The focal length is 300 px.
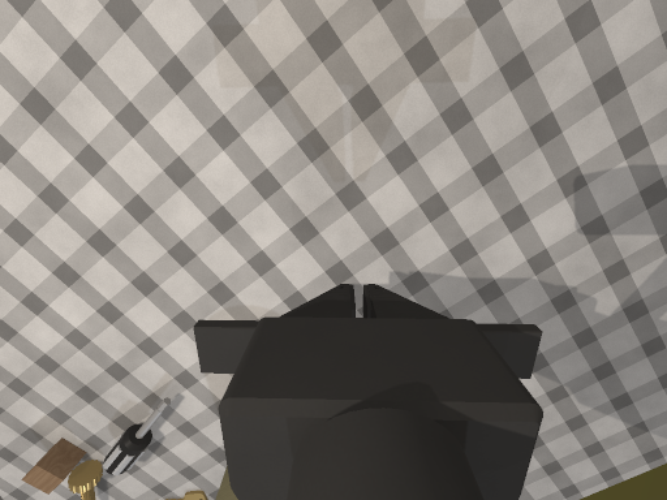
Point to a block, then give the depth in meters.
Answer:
(54, 466), 0.255 meters

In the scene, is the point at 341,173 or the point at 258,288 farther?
the point at 258,288

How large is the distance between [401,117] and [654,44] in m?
0.144

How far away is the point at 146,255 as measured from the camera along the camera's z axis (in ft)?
0.699

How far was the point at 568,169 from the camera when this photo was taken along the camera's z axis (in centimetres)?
19.2

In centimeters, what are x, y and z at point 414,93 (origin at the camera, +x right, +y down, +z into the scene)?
(4.8, -9.3, 17.8)

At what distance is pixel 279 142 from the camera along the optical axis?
0.188m

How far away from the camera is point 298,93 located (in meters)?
0.178

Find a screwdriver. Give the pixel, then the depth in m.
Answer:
(132, 443), 0.245 m

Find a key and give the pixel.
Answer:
(193, 495)

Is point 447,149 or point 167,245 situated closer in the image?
point 447,149

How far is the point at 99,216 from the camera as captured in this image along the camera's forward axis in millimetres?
204

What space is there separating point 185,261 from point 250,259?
4.7 centimetres

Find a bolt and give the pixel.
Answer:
(85, 478)

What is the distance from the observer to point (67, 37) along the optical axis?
170 millimetres

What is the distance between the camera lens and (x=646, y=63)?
6.77 inches

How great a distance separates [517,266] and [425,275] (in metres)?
0.065

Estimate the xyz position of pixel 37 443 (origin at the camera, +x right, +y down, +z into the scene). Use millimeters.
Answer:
(-270, 176, 274)

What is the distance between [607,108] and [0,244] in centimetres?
40.7

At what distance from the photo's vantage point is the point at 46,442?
0.273 m
